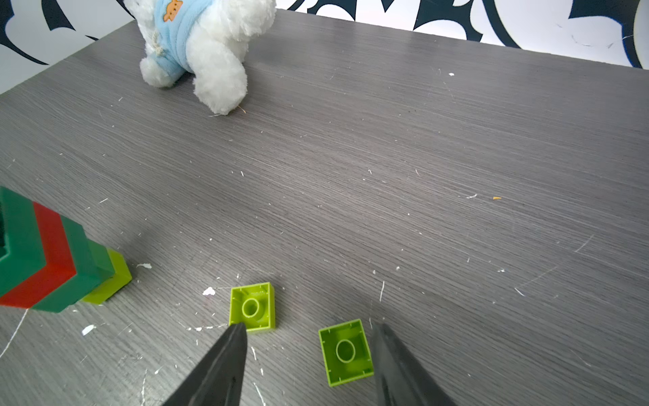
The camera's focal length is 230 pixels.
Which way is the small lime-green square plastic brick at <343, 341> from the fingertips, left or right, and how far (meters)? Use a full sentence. For the fingers to line up with the small lime-green square plastic brick at <343, 341>, the hand should shift 0.021 m to the right.
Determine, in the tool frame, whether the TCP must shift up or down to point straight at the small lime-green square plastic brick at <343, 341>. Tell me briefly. It's down.
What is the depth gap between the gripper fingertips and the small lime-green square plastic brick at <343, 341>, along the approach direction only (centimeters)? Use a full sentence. The axial distance from the jaws to the small lime-green square plastic brick at <343, 341> is 4.0 cm.
